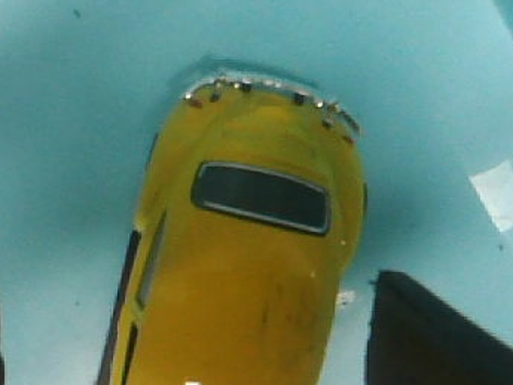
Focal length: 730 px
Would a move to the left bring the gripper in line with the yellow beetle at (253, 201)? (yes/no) no
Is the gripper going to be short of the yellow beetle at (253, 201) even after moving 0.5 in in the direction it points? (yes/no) yes
